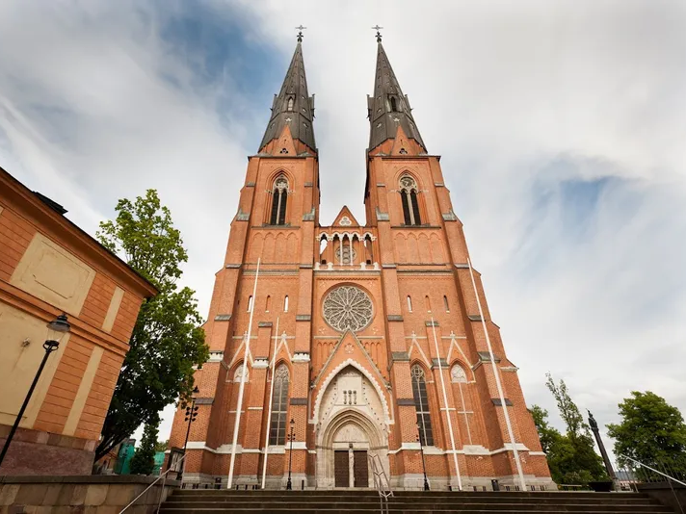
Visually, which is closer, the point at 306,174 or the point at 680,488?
the point at 680,488

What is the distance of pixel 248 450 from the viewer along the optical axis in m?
18.6

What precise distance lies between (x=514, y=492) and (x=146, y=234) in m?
15.6

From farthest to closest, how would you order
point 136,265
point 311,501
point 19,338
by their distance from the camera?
point 136,265
point 311,501
point 19,338

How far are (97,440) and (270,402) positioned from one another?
11.3m

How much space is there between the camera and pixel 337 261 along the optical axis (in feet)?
89.7

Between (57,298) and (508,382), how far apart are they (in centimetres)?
2197

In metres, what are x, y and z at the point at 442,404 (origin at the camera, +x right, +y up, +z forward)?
(5.87, -8.71, 20.99)

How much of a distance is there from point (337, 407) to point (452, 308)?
401 inches

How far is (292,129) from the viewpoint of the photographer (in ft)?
113

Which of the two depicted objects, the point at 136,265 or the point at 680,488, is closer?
the point at 680,488

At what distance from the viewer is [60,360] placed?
8.80m

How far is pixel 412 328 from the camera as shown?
2367cm

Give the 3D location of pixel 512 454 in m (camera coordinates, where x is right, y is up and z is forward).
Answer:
(8.59, -10.07, 18.28)

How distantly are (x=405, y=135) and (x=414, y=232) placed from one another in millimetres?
12086

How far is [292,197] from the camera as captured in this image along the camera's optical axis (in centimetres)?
2956

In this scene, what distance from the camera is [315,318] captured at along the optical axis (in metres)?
24.0

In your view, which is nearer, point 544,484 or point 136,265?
point 136,265

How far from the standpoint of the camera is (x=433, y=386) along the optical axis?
71.6 ft

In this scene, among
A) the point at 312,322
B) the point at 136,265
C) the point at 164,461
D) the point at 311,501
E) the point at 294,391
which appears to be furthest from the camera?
the point at 312,322

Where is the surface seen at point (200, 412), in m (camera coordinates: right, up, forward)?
(-7.46, -8.16, 18.08)

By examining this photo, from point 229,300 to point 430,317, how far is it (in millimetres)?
13424

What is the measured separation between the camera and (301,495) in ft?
34.4
